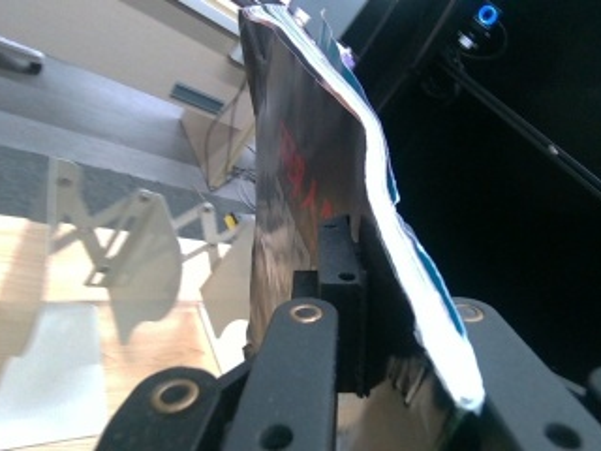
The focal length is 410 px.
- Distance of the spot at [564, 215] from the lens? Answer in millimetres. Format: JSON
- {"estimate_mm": 1197}
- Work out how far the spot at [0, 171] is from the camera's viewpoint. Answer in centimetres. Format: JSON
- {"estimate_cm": 129.7}
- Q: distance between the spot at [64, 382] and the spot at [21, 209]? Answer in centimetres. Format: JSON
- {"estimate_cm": 110.1}
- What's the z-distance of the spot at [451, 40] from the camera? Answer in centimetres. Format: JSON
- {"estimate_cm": 156.3}
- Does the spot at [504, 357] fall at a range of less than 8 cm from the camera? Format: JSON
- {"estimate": true}
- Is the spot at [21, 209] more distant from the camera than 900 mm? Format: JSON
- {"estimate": true}
